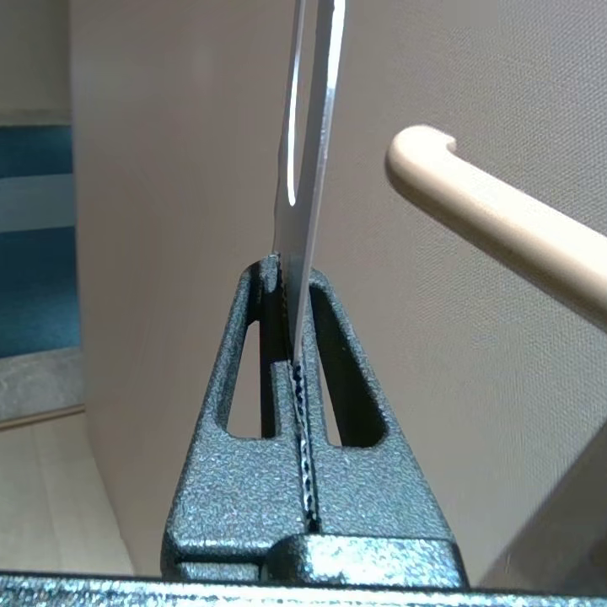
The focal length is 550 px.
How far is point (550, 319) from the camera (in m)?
0.21
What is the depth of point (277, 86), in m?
0.36
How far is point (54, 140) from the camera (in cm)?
265.5
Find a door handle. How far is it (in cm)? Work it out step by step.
Position in the image: (572, 270)
Endpoints: (565, 305), (605, 236)
Span in pixels = sqrt((605 - 565)^2 + (305 - 236)^2) = 80 px
True span ≈ 1.8 cm
Distance from the camera = focal length * true span / span in pixels = 550 * 1.8 / 80 = 12.4 cm
